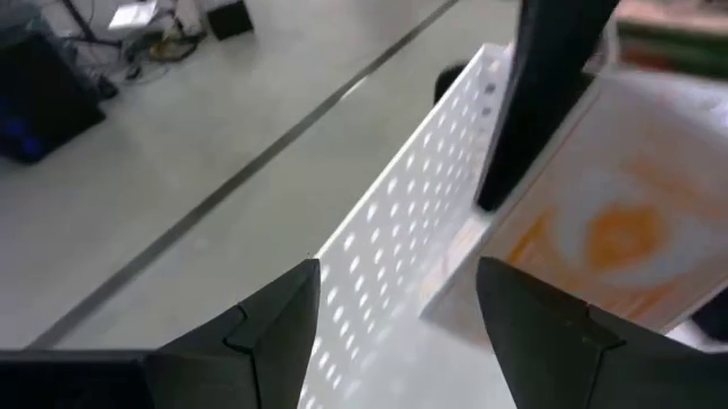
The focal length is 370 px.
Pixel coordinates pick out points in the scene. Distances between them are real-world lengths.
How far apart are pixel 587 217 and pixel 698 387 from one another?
0.227ft

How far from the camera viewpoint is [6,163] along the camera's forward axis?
211.7cm

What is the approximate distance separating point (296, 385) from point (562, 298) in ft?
0.200

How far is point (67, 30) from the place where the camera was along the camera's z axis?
9.026ft

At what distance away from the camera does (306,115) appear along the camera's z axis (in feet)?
6.576

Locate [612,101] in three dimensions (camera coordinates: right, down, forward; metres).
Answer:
(0.061, -0.027, 0.091)

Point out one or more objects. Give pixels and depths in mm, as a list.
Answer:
- orange-backed card box (620,244): 104 mm

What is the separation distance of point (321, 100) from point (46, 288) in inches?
60.04

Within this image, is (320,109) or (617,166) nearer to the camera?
(617,166)

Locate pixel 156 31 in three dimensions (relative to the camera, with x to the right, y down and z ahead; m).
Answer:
(-1.661, -1.396, 2.874)

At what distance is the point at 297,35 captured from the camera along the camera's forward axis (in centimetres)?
266.0

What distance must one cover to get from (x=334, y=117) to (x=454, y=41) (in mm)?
975

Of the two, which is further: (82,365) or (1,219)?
(1,219)

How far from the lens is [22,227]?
1.742 m

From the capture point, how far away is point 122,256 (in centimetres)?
154.0

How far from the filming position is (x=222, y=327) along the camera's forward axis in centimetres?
6.5

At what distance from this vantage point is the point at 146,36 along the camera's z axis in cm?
285.0

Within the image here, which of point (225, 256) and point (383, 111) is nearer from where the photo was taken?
point (225, 256)
